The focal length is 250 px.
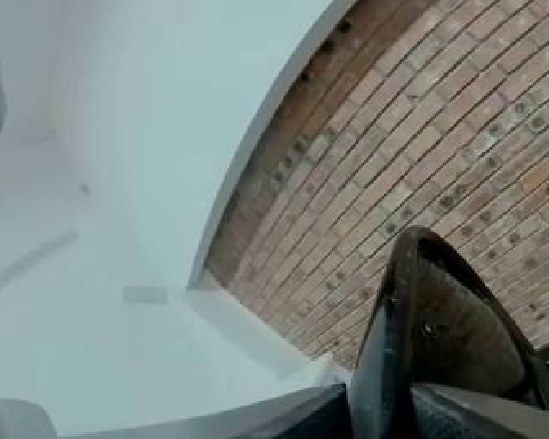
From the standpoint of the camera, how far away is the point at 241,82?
2.292ft

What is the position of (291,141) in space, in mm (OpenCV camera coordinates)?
(47, -256, 828)

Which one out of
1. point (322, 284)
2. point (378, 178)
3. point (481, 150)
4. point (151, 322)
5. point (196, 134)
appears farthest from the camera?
point (151, 322)

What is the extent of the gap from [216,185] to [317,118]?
38.7 centimetres

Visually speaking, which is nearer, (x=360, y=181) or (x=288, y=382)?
(x=360, y=181)

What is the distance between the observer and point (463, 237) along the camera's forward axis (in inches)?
23.05

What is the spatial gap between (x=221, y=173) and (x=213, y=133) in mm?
127

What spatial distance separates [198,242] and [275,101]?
1.966 feet

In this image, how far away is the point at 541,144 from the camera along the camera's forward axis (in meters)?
0.390

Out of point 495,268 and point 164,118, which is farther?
point 164,118

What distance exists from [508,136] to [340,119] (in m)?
0.477

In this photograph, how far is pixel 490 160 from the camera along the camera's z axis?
48.8cm

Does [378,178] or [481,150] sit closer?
[481,150]

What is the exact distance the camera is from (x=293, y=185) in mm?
876

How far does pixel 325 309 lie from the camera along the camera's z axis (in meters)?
0.988

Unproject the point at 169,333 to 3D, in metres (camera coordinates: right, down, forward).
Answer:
(-0.529, 0.508, 1.147)

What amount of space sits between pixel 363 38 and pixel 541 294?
981mm

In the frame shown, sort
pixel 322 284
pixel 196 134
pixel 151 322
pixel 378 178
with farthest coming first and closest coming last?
pixel 151 322 > pixel 322 284 > pixel 196 134 > pixel 378 178

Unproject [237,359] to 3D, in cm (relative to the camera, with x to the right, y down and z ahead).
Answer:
(-21.8, 66.4, 114.0)

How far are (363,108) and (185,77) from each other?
1.864 feet

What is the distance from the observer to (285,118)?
81.6 centimetres

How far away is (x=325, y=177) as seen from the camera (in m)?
0.797

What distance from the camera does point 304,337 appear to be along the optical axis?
113.6 cm
